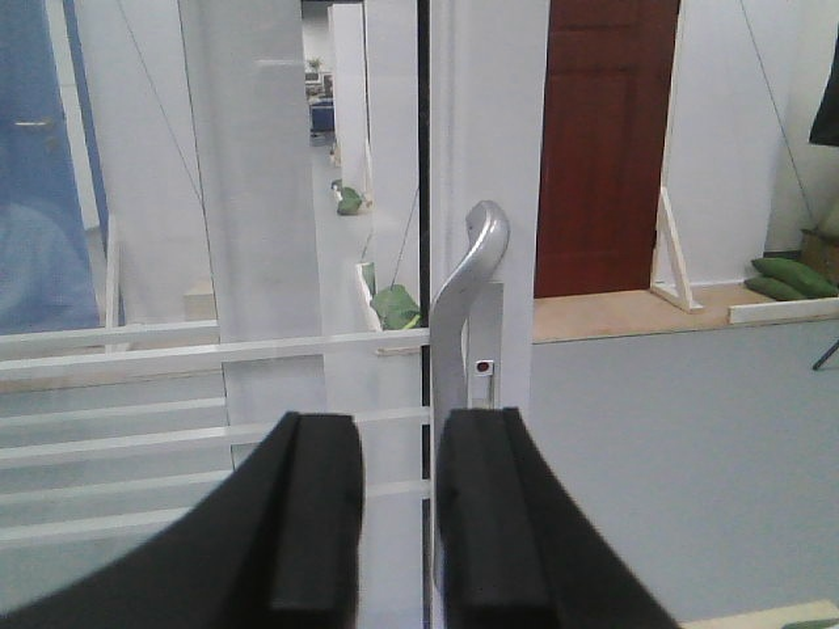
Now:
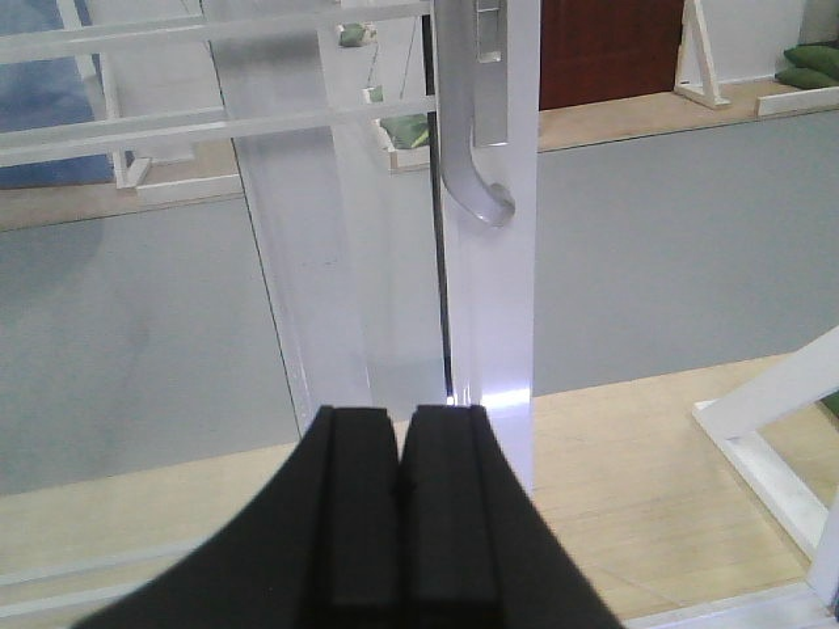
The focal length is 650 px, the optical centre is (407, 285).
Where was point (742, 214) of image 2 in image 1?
[718, 434]
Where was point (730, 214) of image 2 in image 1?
[707, 433]
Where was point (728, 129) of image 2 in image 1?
[702, 334]
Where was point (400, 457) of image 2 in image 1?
on the gripper
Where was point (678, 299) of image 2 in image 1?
[656, 533]
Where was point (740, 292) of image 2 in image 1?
[718, 529]
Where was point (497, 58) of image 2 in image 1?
hidden
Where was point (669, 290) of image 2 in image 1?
[646, 521]
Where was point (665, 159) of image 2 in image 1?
[642, 363]
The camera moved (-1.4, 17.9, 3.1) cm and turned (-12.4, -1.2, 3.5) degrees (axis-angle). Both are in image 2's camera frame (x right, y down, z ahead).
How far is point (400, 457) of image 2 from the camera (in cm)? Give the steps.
Match in image 1: it moves with the camera, so can't triangulate
Estimated depth ≈ 10.0 cm
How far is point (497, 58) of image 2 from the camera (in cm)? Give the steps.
Match in image 1: hidden, so can't triangulate
Estimated depth ≈ 49.9 cm
